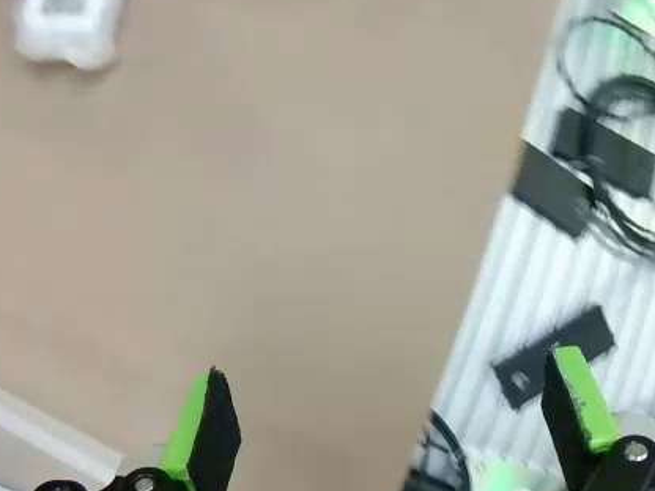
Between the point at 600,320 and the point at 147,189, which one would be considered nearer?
the point at 147,189

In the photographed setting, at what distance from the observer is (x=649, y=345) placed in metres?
0.632

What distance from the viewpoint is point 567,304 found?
0.625 meters

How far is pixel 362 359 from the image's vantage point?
45.0 centimetres

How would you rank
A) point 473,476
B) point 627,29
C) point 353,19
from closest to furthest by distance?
1. point 353,19
2. point 473,476
3. point 627,29

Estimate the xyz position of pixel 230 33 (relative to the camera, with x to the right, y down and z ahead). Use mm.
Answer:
(-84, -179, 457)

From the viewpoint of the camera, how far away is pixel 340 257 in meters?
0.454

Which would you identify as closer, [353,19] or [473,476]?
[353,19]

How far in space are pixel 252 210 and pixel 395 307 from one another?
0.139m

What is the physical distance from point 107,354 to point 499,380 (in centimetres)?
40.6

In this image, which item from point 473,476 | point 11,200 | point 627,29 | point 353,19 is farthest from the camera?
point 627,29

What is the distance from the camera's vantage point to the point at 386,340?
45.3 centimetres

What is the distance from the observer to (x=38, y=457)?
0.416 meters

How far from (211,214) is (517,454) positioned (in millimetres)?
437

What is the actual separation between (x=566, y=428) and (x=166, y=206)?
1.248 feet

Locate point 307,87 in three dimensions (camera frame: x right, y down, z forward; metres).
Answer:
(-0.017, -0.131, 0.461)

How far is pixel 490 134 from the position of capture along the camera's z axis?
1.563 ft

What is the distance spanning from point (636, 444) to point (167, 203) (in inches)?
15.85

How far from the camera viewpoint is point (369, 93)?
1.531ft

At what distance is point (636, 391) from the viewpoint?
625 mm

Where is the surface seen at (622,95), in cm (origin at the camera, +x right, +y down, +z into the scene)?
(38.0, -19.0, 64.8)

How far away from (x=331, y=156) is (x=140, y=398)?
24.9 cm
